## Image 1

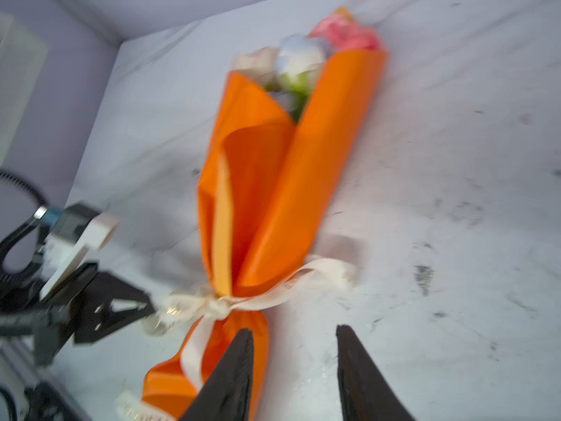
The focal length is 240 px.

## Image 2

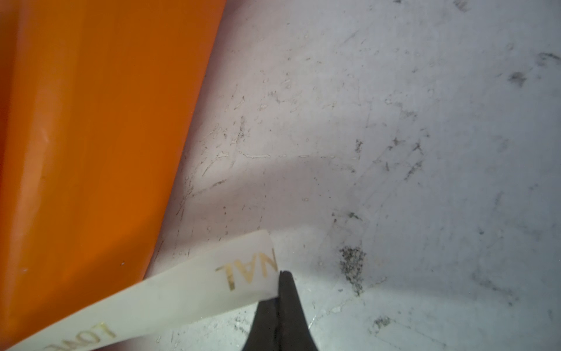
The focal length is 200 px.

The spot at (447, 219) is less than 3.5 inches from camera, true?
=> Nope
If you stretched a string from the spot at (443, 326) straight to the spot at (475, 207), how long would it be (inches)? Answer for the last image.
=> 2.6
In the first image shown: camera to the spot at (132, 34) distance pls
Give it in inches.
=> 24.4
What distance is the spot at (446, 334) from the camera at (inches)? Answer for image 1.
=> 8.3
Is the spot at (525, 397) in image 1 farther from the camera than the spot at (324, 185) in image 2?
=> Yep
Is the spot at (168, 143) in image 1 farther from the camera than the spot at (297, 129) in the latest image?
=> Yep
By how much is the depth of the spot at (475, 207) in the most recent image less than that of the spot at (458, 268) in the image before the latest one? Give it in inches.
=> 4.0
